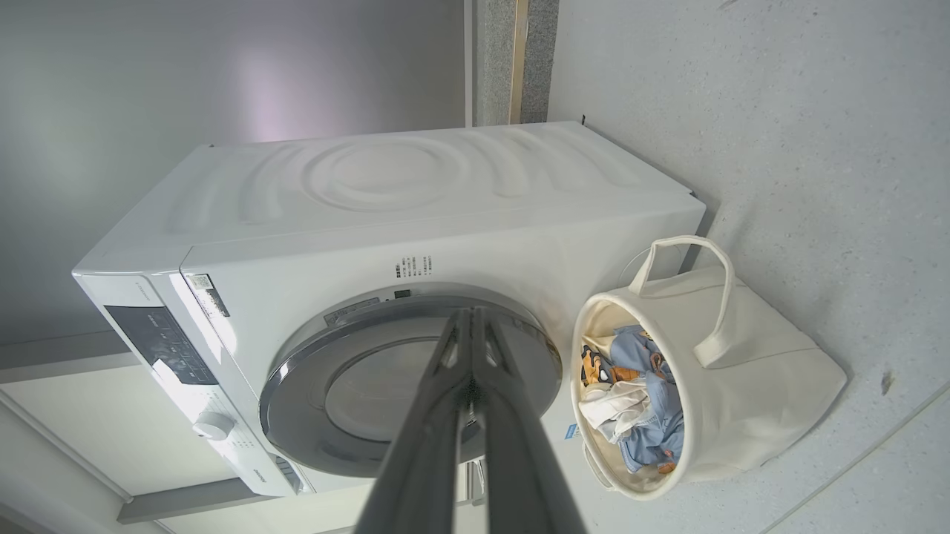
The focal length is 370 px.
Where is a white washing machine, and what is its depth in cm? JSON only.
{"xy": [416, 215], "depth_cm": 48.0}
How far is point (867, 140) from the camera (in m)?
0.35
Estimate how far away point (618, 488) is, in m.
0.51
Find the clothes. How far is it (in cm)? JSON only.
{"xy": [638, 401], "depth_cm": 43.9}
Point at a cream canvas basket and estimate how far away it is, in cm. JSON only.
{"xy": [749, 379], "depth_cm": 37.4}
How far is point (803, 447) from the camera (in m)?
0.45
